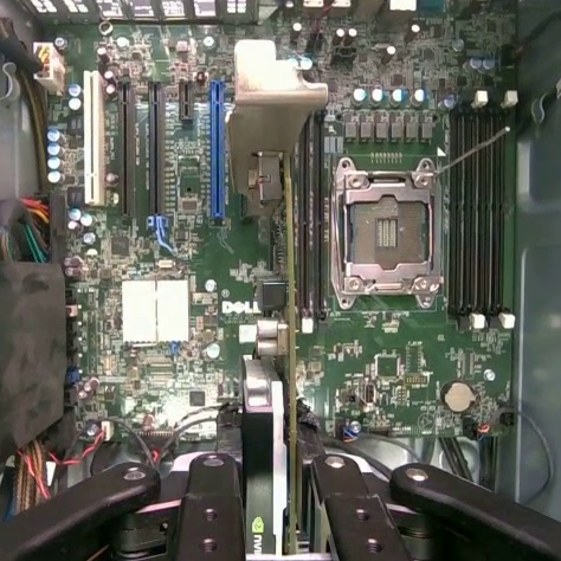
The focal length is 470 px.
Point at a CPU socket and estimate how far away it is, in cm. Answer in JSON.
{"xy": [388, 232], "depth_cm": 31.8}
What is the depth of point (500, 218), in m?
0.32
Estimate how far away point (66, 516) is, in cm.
8.3
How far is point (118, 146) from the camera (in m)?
0.32
